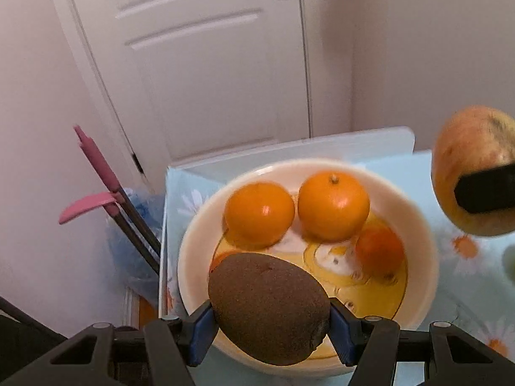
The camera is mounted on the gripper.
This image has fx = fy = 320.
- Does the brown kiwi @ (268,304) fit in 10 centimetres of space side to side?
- yes
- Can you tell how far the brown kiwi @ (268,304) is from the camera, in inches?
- ~5.1 inches
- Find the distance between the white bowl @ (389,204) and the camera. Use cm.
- ~26.6 centimetres
